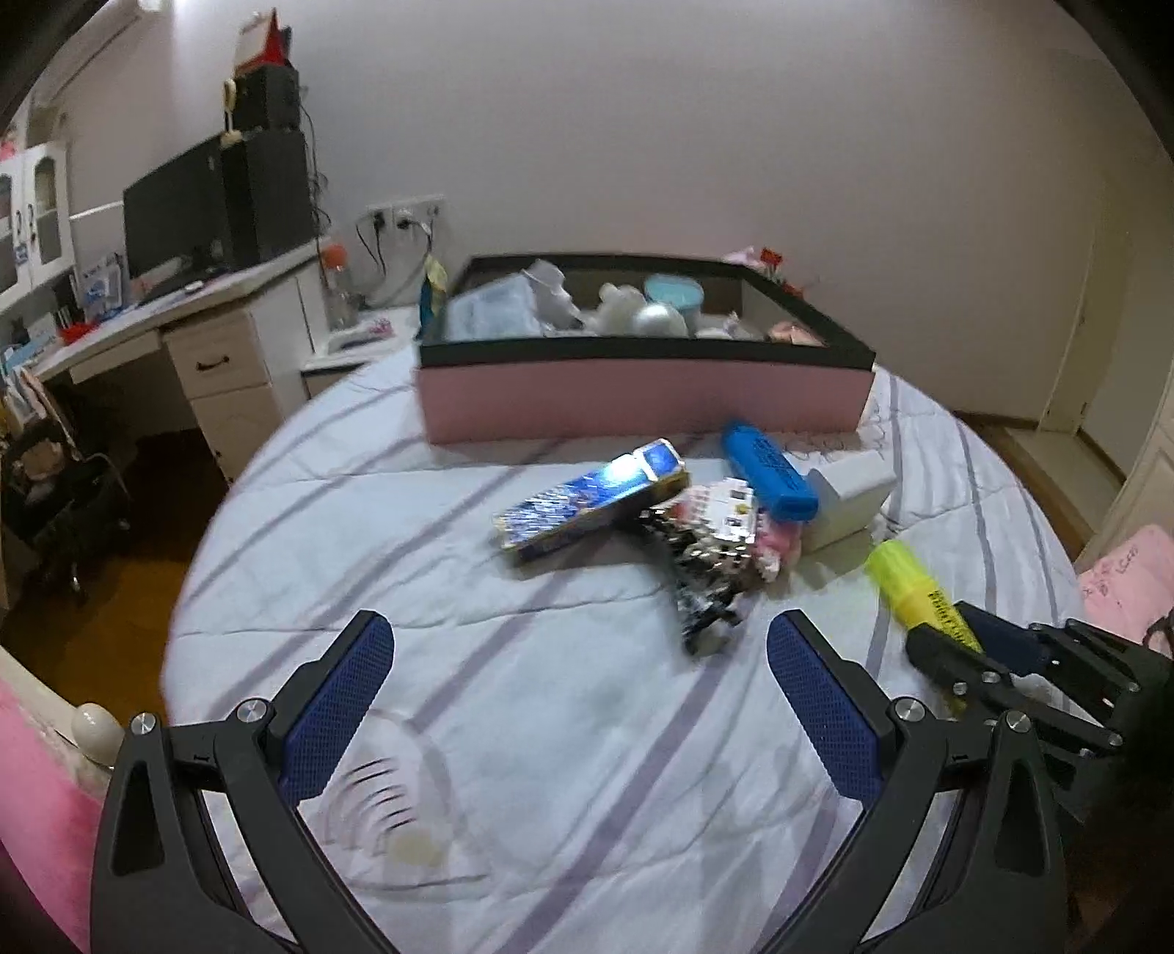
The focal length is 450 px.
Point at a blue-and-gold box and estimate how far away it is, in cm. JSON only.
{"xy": [591, 500], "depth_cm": 17.7}
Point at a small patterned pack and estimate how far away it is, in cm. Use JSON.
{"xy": [723, 518], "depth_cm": 17.1}
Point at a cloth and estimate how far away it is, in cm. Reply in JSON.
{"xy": [514, 734], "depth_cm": 12.2}
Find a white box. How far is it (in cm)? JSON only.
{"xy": [848, 492], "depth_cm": 16.3}
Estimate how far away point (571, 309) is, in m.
0.344
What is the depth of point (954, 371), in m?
1.535
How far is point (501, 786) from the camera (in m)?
0.108
